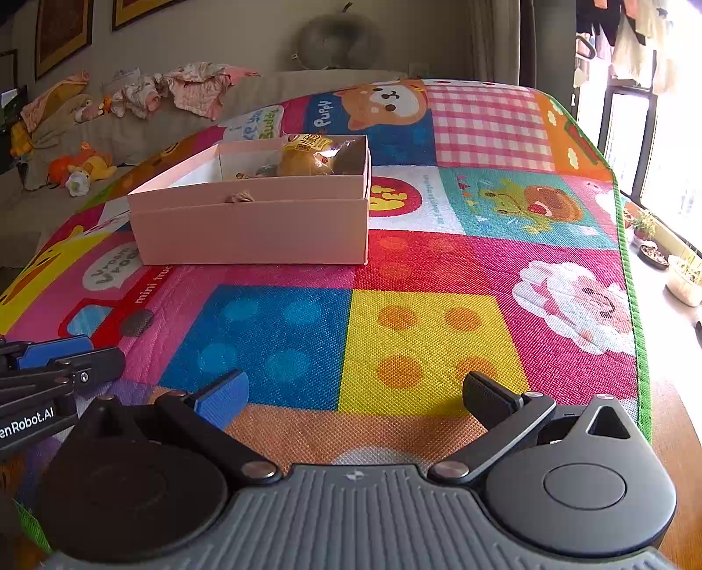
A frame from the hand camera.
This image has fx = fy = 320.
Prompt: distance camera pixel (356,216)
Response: 21.9 cm

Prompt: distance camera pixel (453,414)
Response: 14.1 cm

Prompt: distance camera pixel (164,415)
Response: 7.1 cm

